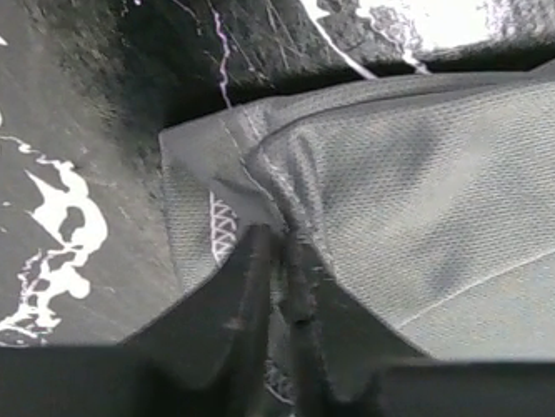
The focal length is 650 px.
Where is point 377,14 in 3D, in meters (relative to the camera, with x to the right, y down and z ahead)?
(0.022, -0.043, 0.142)

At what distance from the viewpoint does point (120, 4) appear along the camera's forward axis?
0.136m

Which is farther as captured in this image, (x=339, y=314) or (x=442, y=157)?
(x=442, y=157)

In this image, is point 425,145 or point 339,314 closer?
point 339,314

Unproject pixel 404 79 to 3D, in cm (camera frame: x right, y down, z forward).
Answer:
(3.0, -3.0, 15.1)

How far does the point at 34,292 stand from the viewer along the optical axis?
17.9 centimetres

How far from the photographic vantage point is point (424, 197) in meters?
0.165

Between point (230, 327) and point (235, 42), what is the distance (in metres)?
0.076

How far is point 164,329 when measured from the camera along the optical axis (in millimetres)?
88

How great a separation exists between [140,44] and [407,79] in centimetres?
6.2

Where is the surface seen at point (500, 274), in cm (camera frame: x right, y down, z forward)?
(6.4, 1.9, 18.6)

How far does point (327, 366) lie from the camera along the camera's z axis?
2.88 inches

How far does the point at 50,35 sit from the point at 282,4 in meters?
0.051

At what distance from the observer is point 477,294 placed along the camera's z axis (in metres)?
0.190

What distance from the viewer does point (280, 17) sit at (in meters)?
0.141

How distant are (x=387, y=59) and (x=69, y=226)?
9.0cm

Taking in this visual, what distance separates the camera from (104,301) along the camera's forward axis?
182mm

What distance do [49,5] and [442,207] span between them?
106mm

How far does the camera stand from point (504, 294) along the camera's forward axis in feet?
0.628

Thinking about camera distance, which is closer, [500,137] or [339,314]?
[339,314]

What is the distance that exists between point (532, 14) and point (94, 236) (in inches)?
4.74
